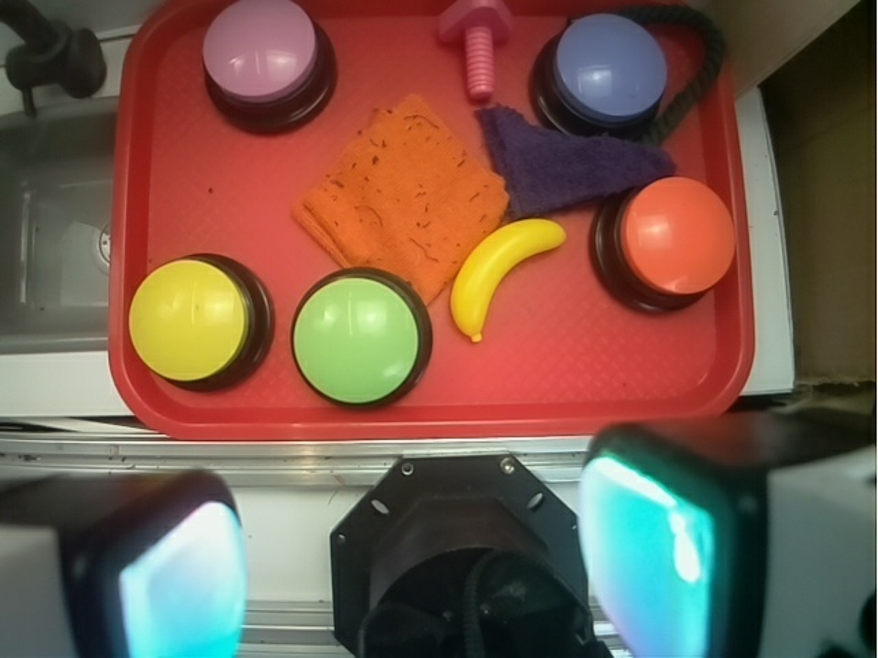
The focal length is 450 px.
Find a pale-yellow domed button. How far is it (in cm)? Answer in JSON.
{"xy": [190, 320], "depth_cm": 25.4}
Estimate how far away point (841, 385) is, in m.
0.280
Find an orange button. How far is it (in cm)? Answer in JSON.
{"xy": [672, 240], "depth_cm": 25.8}
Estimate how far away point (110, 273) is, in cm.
27.4
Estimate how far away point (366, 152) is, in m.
0.275
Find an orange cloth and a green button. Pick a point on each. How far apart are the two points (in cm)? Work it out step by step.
Orange cloth: at (405, 199), depth: about 27.7 cm
Green button: at (360, 336), depth: about 25.4 cm
Gap across the image: about 8.8 cm
Depth gap = 27.7 - 25.4 = 2.3 cm
Total distance = sqrt(gap across the image^2 + depth gap^2) = sqrt(8.8^2 + 2.3^2) = 9.1 cm
